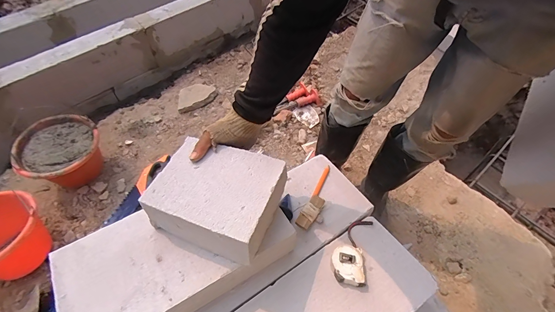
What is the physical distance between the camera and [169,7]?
131.3cm

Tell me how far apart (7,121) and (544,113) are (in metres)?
1.623

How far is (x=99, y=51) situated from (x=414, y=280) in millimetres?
1311

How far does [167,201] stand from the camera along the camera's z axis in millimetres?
497

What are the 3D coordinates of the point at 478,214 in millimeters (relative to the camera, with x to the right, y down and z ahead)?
(694, 202, 1040)

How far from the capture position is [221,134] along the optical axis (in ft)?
1.838

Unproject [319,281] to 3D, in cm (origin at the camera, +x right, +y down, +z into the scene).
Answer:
(8.7, 25.7, 61.5)

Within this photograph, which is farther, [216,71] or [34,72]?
[216,71]

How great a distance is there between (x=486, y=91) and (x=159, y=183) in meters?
0.632

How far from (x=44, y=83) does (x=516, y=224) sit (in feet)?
5.714

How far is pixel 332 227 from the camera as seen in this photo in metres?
0.683

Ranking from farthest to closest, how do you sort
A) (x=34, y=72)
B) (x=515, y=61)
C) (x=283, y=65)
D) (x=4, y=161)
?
(x=4, y=161)
(x=34, y=72)
(x=515, y=61)
(x=283, y=65)

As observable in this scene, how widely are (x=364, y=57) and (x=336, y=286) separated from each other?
0.486 meters

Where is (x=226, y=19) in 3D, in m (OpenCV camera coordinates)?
(-0.257, -0.684, 1.507)

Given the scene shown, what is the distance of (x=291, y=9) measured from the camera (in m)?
0.391

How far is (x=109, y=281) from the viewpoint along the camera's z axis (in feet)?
1.684

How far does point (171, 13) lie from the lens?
4.281 ft

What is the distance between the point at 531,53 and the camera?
50.2 centimetres

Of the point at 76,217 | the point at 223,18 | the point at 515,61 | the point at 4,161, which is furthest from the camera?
the point at 223,18

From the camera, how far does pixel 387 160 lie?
0.870m

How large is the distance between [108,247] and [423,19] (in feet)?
2.349

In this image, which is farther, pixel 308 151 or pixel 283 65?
pixel 308 151

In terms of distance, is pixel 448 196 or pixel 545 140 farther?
pixel 448 196
